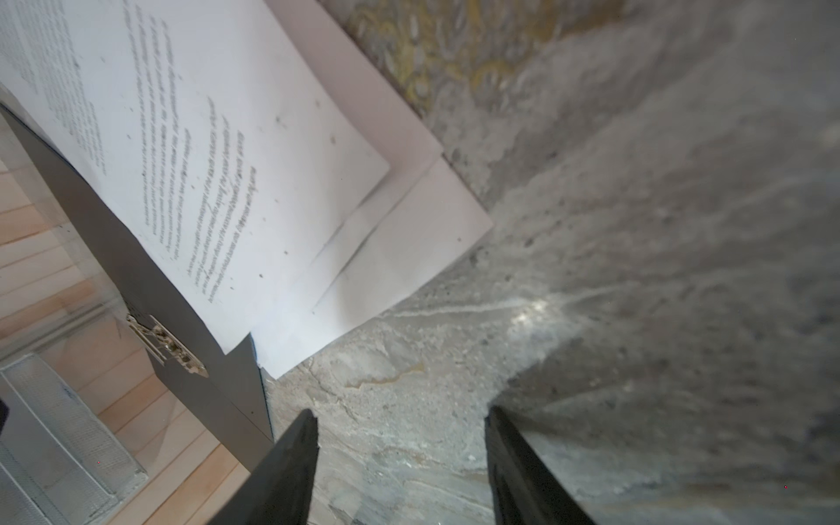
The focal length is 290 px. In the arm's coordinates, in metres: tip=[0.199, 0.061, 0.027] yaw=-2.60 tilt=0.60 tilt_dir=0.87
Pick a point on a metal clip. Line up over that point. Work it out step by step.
Metal clip: pixel (164, 340)
Spot straight below the gripper: (424, 379)
Error right in the image ≈ -0.355 m
Error up in the image ≈ -0.209 m, ignoring height (the point only appears above the landing spot because of the viewpoint)
Image right, in the arm's axes = (cos(yaw), sin(yaw)) = (cos(-2.60), sin(-2.60)) = (-0.857, -0.516)
Image up, in the arm's axes = (-sin(yaw), cos(yaw)) = (0.516, -0.857)
Move = error right × image right + error up × image up = -0.355 × (-0.857, -0.516) + (-0.209) × (0.516, -0.857) = (0.196, 0.362) m
Goal = tip + move = (0.199, 0.061) + (0.196, 0.362) = (0.395, 0.423) m
Length of the move = √(0.196² + 0.362²) = 0.412 m
Lined up before the move (within 0.02 m)? 0.412 ≥ 0.02, so no
